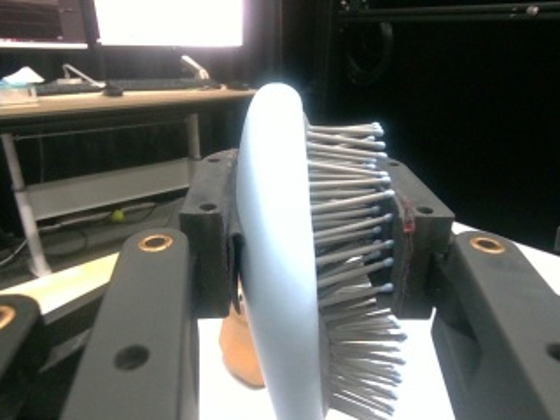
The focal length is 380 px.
I need to know which is nearer the camera, pixel <333, 76> or pixel <128, 188>.
Pixel <333, 76>
I need to know which of pixel <23, 53> and pixel <273, 205> is farther from the camera.
Pixel <23, 53>
Is distance camera to pixel <336, 121> smaller than 0.78 meters?
Nope
How long would a straight line from pixel <336, 121> to pixel <273, 205> be in m?
About 1.64 meters
Distance of pixel <454, 189> relative to pixel <333, 76> in m?
About 0.65 meters
Give me the direct distance from pixel <144, 49> to pixel <23, 53>. In m, please.
About 0.43 meters
quick check: pixel <144, 49> or pixel <454, 189> closer to cam?
Pixel <454, 189>
